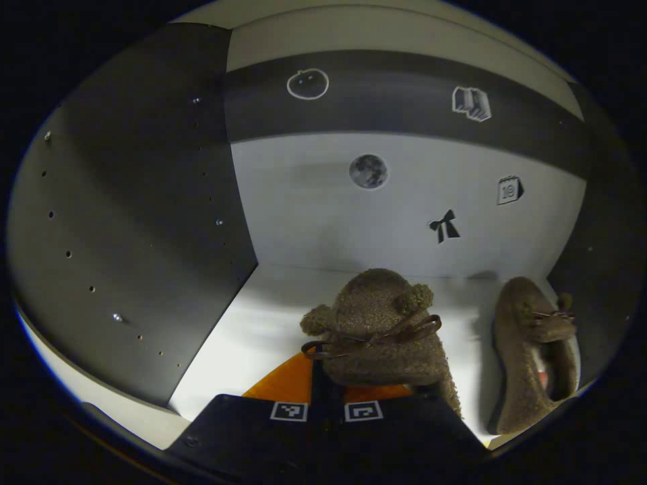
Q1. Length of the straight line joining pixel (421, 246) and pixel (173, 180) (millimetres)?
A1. 285

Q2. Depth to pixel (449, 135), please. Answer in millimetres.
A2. 168

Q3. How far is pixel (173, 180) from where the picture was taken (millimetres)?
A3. 147

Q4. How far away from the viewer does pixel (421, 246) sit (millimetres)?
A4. 253

